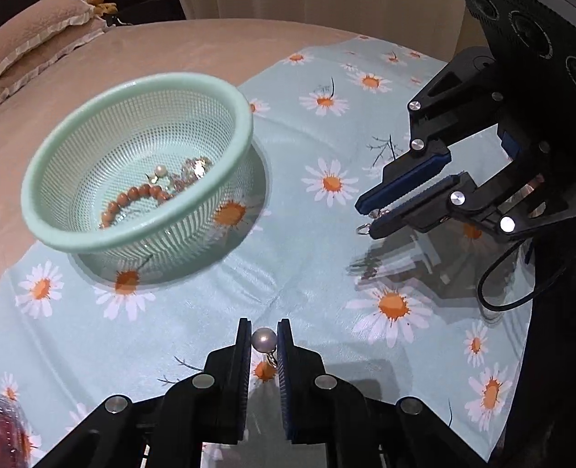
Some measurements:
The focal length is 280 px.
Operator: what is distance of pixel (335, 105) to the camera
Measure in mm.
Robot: ~331 millimetres
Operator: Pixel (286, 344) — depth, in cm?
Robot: ~10.0 centimetres
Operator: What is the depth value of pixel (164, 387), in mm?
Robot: ~158 millimetres
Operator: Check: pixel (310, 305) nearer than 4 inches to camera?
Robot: no
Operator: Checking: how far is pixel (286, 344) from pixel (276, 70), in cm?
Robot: ~41.0 centimetres
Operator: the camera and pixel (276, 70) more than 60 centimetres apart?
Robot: no
